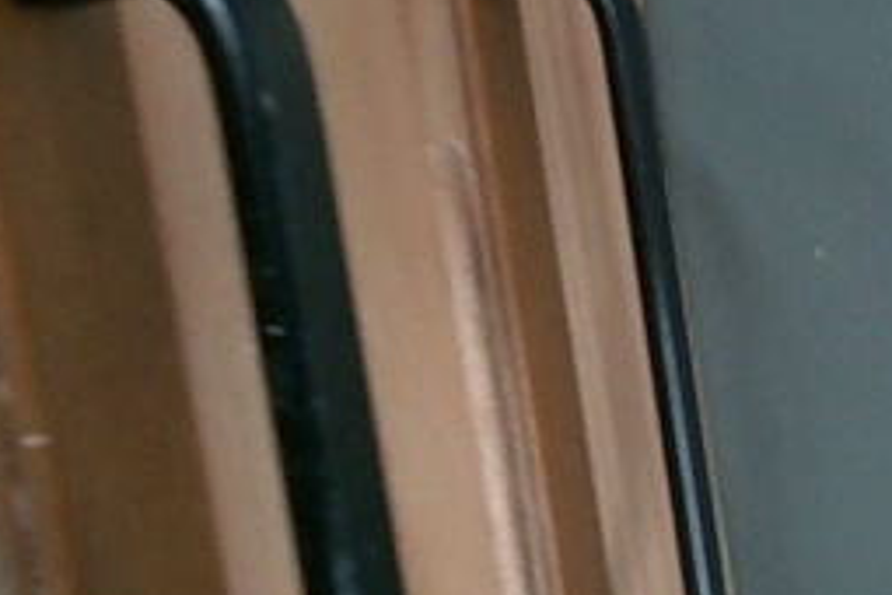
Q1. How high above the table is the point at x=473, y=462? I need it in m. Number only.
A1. 0.177

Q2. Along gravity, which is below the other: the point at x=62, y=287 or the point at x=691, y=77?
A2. point at x=691, y=77

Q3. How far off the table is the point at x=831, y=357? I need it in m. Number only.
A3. 0.000

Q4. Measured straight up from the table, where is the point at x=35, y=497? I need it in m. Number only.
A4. 0.290

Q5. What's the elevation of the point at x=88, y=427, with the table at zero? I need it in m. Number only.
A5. 0.281

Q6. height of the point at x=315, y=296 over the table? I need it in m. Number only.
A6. 0.278

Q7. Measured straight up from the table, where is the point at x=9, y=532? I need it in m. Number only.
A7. 0.294

